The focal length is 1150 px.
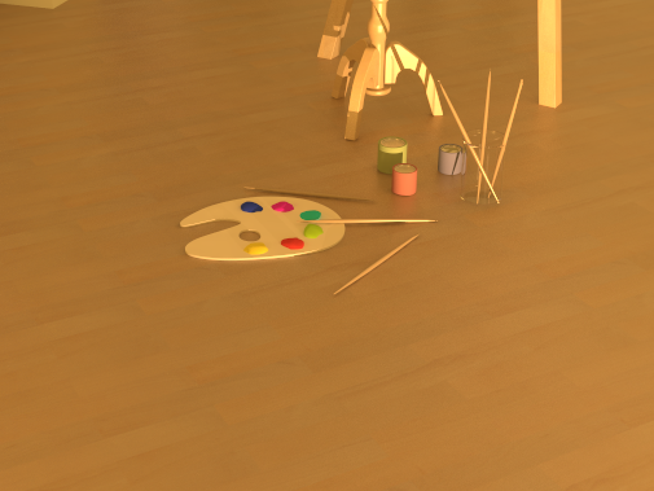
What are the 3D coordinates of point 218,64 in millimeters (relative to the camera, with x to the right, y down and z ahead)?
(-339, -564, 3539)

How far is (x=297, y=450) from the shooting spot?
192 centimetres

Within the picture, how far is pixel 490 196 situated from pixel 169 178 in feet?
2.57

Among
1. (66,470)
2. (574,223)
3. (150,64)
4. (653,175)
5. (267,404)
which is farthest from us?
(150,64)

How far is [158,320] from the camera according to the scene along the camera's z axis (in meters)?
2.26

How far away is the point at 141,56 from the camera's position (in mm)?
3595

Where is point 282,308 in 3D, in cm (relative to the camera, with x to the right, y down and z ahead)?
(-9, 13, 230)

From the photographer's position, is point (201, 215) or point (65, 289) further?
point (201, 215)

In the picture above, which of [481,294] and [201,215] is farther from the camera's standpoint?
[201,215]

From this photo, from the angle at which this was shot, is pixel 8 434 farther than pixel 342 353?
No

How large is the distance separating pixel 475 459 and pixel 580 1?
266 cm

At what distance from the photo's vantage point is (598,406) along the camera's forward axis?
80.2 inches

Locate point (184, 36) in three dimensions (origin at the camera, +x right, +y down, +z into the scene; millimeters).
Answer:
(-473, -691, 3765)

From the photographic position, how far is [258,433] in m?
1.96

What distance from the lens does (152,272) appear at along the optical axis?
95.3 inches

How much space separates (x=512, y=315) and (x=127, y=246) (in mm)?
845

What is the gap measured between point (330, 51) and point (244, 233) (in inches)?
46.4

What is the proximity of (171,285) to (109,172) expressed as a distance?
1.90ft

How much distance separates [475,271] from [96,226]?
0.86 metres

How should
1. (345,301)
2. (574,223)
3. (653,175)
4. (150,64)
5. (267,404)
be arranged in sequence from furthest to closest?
1. (150,64)
2. (653,175)
3. (574,223)
4. (345,301)
5. (267,404)

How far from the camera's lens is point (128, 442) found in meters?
1.94

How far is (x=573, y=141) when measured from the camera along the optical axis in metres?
3.04

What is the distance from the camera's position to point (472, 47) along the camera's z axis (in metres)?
3.70
